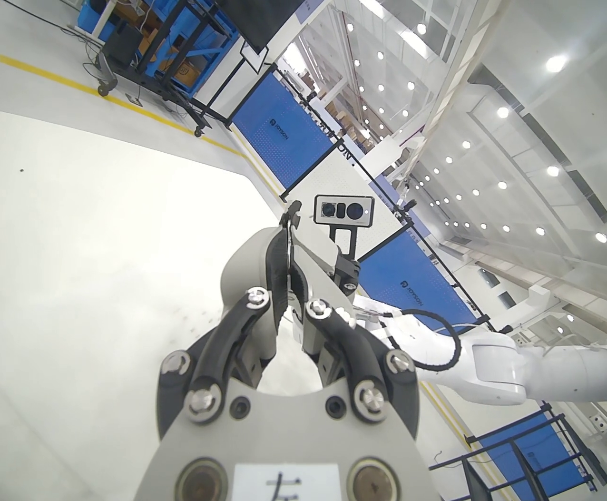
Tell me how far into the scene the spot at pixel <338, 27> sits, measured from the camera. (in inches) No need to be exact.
around 172 inches

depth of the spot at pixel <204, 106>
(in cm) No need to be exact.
around 269 centimetres

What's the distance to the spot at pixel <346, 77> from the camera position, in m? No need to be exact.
around 5.40 metres

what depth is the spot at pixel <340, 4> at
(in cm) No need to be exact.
around 398 centimetres

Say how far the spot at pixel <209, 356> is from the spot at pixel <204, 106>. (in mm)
around 3407 millimetres

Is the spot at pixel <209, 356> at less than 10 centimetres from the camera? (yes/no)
yes

